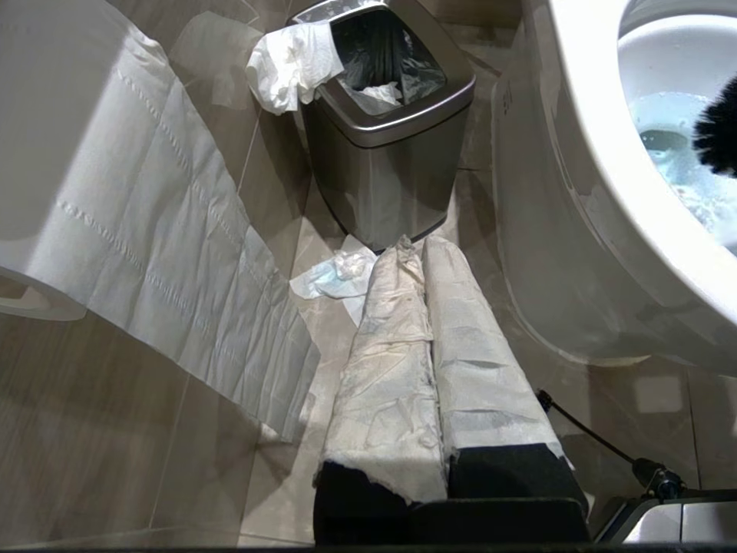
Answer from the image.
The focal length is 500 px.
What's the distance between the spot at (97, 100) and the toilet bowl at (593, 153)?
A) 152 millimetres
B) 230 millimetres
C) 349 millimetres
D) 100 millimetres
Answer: C
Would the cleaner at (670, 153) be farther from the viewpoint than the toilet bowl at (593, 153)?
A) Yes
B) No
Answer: A
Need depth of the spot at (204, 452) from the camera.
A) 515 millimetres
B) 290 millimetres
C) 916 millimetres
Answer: A
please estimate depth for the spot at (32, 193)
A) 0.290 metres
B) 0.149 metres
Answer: B
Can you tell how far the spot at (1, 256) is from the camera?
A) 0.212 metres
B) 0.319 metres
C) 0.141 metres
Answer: C
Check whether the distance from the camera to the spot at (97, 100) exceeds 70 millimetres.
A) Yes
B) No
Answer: A
